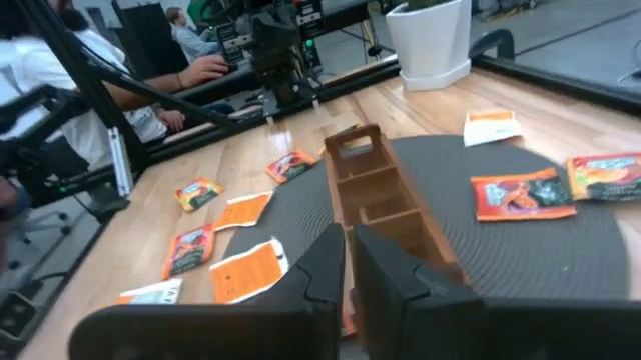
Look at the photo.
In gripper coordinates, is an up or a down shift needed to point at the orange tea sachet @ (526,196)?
down
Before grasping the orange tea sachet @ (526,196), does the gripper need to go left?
nope
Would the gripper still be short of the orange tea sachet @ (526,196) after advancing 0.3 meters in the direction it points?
nope
